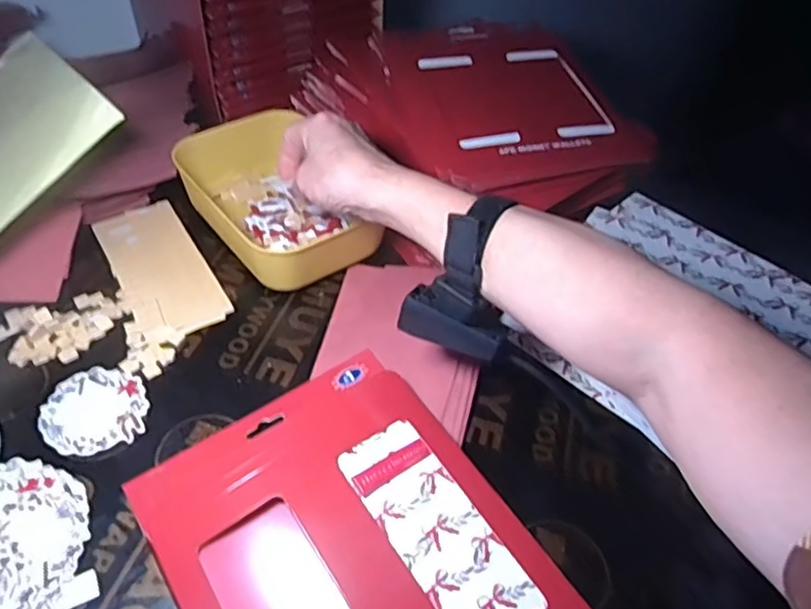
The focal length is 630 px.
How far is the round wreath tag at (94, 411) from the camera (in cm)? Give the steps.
Edges: (39, 407), (150, 407)
True size ≈ 7.8 cm
Apparent size = 150 - 39 = 111 px
Distance from the camera = focal length × true size / apparent size = 630 × 7.8 / 111 = 44.3 cm
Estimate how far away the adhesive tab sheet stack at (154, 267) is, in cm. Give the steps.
Edges: (129, 210), (194, 332)
True size ≈ 11.7 cm
Apparent size = √((194 - 129)² + (332 - 210)²) = 138 px
Distance from the camera = focal length × true size / apparent size = 630 × 11.7 / 138 = 53.4 cm
